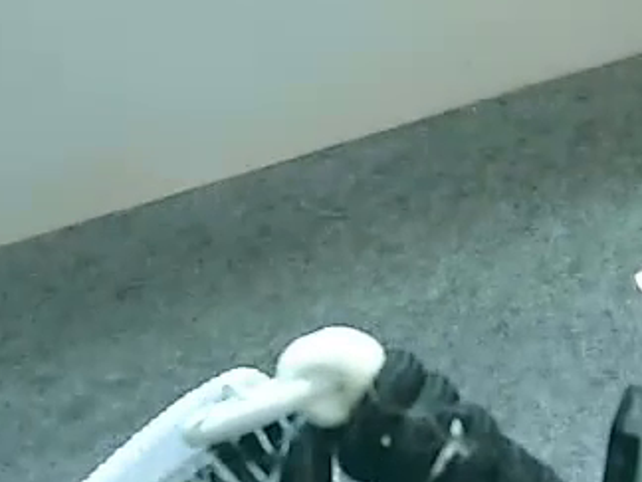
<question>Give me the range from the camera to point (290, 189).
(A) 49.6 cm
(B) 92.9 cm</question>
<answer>(A) 49.6 cm</answer>
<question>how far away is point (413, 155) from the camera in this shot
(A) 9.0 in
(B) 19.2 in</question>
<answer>(B) 19.2 in</answer>
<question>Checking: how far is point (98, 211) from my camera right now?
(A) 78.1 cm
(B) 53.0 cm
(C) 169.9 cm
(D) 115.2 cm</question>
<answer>(B) 53.0 cm</answer>
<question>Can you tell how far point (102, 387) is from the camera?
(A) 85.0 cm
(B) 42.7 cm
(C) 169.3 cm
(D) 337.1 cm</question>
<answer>(B) 42.7 cm</answer>
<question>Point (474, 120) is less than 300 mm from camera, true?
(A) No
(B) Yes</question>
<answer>(A) No</answer>
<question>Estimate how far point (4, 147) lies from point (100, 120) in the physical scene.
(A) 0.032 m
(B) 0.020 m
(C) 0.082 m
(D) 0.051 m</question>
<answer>(D) 0.051 m</answer>
